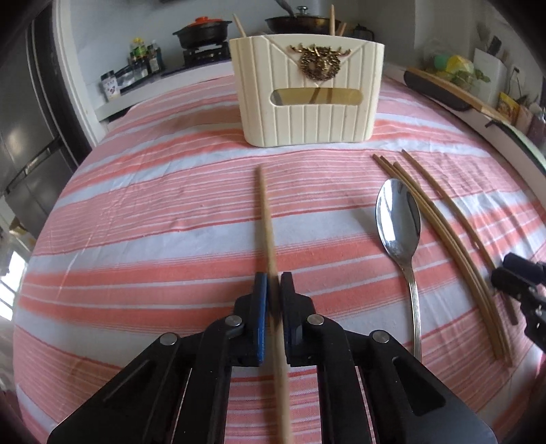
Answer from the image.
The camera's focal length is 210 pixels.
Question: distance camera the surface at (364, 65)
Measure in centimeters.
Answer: 14.5

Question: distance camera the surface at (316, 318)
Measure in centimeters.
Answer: 7.8

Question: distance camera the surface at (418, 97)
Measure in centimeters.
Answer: 37.9

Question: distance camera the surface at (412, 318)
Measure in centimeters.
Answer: 9.7

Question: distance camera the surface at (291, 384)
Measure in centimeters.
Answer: 8.5

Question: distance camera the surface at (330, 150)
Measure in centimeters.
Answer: 20.4

